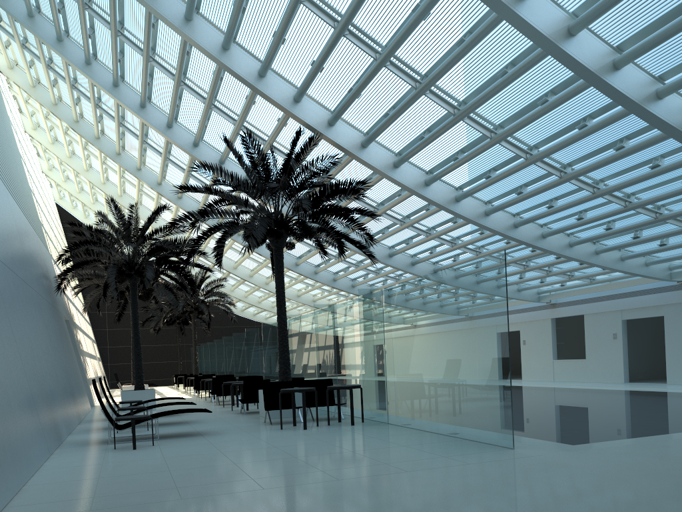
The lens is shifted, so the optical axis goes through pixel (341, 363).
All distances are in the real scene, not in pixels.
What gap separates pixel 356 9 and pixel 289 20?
5.68ft

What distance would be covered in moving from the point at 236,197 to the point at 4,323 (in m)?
6.53

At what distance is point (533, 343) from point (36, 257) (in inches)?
758

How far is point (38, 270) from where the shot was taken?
15403 millimetres

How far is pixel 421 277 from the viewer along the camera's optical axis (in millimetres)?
9837

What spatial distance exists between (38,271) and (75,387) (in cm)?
331

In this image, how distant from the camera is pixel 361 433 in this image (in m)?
10.2

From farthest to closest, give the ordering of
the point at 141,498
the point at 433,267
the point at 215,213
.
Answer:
the point at 433,267
the point at 215,213
the point at 141,498

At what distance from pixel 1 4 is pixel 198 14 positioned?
818cm

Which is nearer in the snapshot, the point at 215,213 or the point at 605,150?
the point at 605,150

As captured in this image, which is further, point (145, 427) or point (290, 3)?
point (145, 427)

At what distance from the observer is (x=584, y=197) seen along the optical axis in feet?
44.0

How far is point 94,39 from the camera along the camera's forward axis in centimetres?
1700

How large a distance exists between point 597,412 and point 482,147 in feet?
20.2

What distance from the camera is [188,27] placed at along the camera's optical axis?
42.3 feet

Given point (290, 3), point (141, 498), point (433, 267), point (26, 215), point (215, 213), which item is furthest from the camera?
point (433, 267)

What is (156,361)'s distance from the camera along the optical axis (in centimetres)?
4212

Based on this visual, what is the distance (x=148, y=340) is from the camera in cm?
4195

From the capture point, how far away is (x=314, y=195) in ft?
46.0

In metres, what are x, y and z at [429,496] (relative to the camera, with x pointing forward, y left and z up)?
(5.34, -0.81, -1.21)

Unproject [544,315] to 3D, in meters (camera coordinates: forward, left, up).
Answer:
(24.47, -8.58, 2.07)

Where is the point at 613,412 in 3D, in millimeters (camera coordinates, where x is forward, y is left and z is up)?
(11972, -5609, -992)

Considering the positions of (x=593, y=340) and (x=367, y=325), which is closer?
(x=367, y=325)
